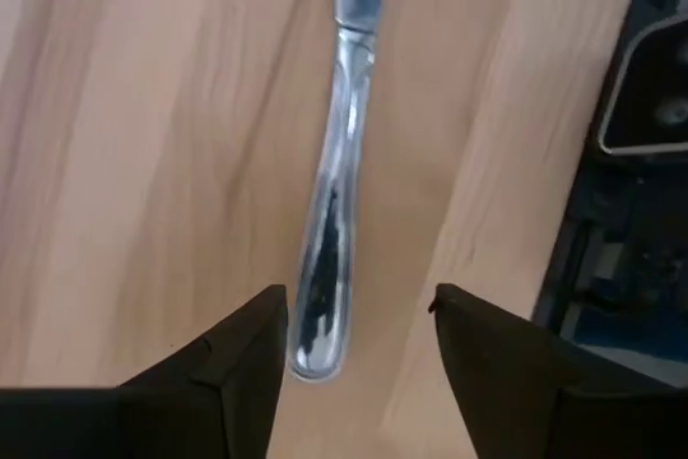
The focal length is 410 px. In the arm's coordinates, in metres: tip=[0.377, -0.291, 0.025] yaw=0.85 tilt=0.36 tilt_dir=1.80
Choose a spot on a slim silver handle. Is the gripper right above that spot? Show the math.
Slim silver handle: at (320, 332)
Spot straight below the gripper: (334, 288)
Error right in the picture ≈ -0.005 m
Error up in the picture ≈ -0.014 m
Picture right, in the arm's axes = (cos(yaw), sin(yaw)) = (cos(0.85), sin(0.85)) = (0.660, 0.751)
Picture up, in the arm's axes = (-sin(yaw), cos(yaw)) = (-0.751, 0.660)
Move = error right * picture right + error up * picture up = -0.005 * (0.660, 0.751) + (-0.014) * (-0.751, 0.660) = (0.007, -0.013) m
New position = tip + move = (0.377, -0.291) + (0.007, -0.013) = (0.384, -0.304) m
Distance to move = sqrt(0.007^2 + (-0.013)^2) = 0.015 m
Lined up (within 0.02 m)? 0.015 < 0.02, so yes
